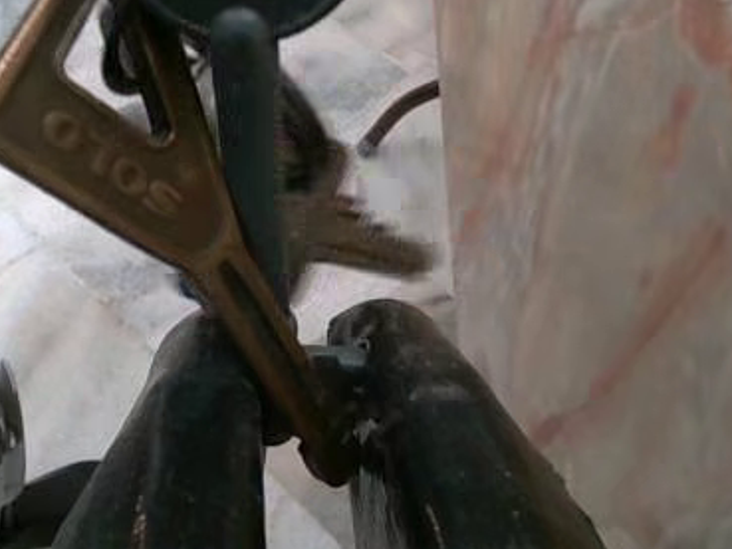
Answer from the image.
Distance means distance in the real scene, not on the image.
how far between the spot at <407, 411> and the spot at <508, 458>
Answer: 1.0cm.
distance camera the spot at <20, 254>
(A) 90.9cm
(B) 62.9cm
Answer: (A)
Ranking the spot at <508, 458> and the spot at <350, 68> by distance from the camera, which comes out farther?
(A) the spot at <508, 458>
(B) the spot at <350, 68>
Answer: (B)
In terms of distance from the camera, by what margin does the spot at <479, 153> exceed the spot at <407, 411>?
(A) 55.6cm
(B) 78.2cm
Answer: (A)
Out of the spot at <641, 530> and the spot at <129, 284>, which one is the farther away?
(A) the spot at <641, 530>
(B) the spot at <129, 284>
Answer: (B)
